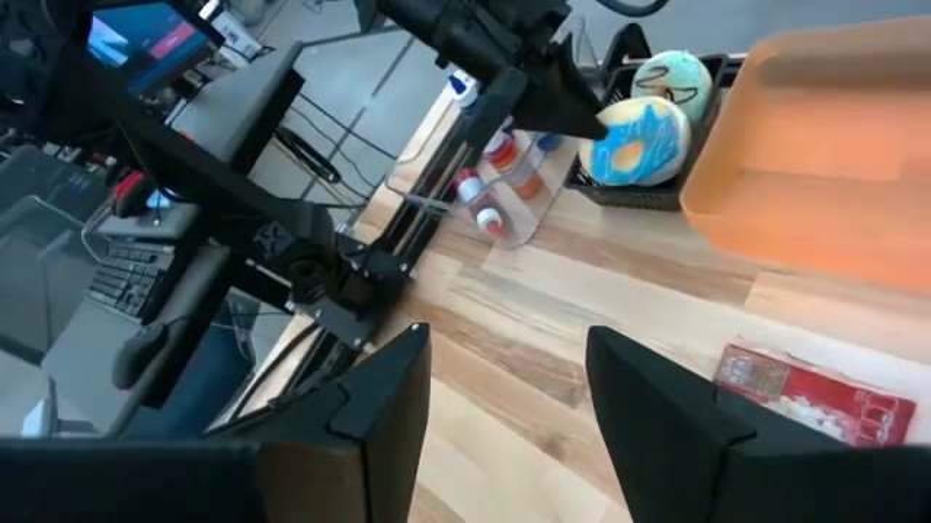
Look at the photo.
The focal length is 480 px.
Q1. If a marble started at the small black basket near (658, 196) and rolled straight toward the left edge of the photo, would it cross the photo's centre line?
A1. yes

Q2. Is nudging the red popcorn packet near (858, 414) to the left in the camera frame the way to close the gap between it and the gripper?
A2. yes

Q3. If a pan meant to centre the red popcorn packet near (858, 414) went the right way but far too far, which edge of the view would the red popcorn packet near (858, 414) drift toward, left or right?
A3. left

